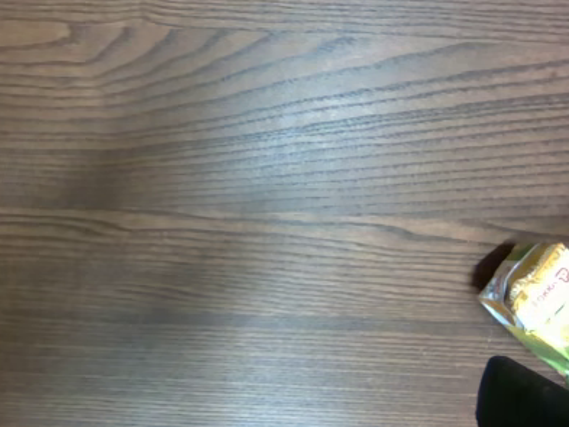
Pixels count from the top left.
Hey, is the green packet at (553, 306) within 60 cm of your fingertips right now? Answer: Yes
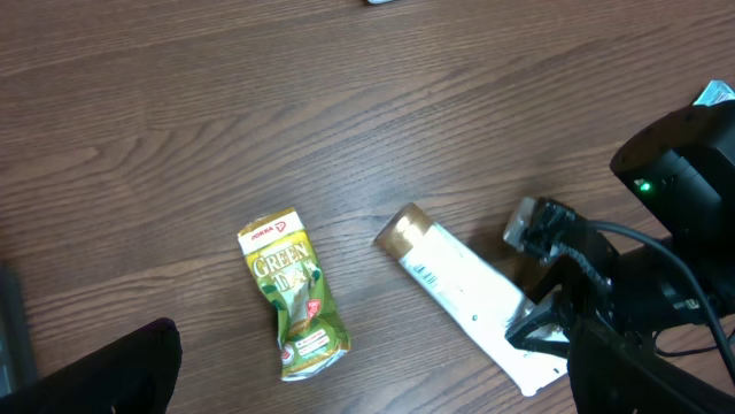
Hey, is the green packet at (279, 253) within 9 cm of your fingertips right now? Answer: No
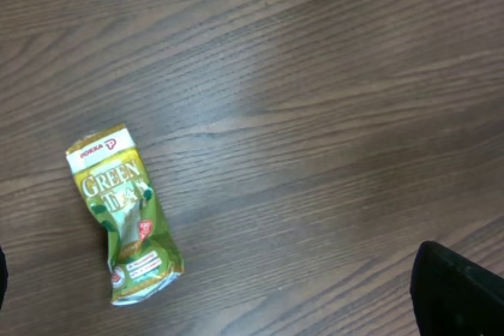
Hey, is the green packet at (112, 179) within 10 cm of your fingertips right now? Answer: No
